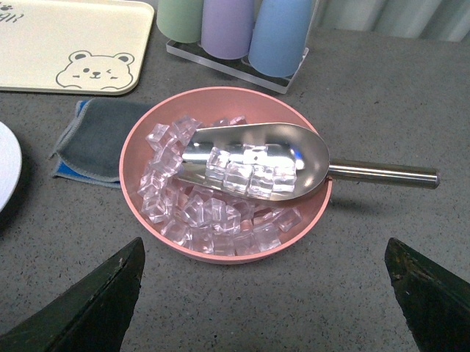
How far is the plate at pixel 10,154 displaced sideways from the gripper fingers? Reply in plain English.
The side-to-side move that centers the gripper on the plate at pixel 10,154 is 264 mm to the left.
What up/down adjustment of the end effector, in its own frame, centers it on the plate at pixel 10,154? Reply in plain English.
The TCP, moving up or down in the gripper's own frame to center on the plate at pixel 10,154, needs to go 70 mm down.
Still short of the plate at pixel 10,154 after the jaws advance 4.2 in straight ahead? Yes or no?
Yes.
